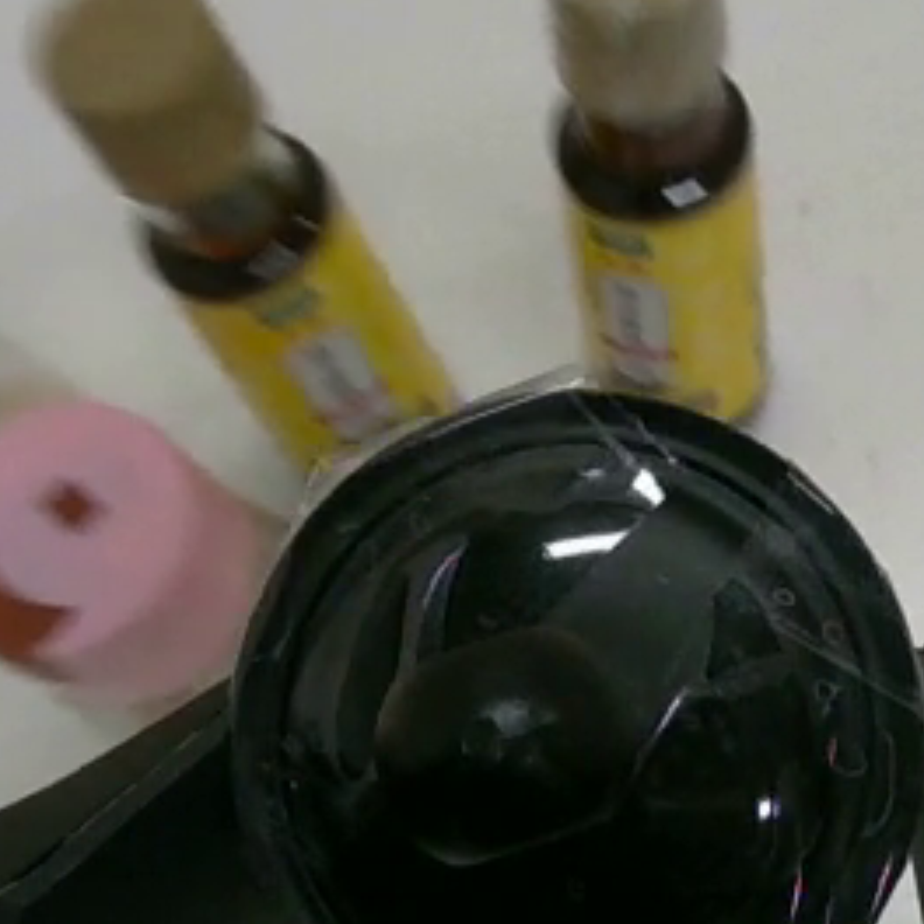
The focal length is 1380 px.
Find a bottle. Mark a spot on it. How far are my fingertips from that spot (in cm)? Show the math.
Where the fingertips would meet: at (600, 691), depth ≈ 14.9 cm
Bottle: at (652, 131), depth ≈ 23.2 cm
Ahead = object depth − fingertip depth = 23.2 − 14.9 = 8.3 cm
Right of the fingertips ≈ 0.6 cm
Down from the fingertips ≈ -8.3 cm
Total distance = √(ahead² + right² + down²) = √(8.3² + 0.6² + (-8.3)²) = 11.8 cm
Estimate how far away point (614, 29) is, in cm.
20.5
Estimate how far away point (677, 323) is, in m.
0.278
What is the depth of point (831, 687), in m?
0.109
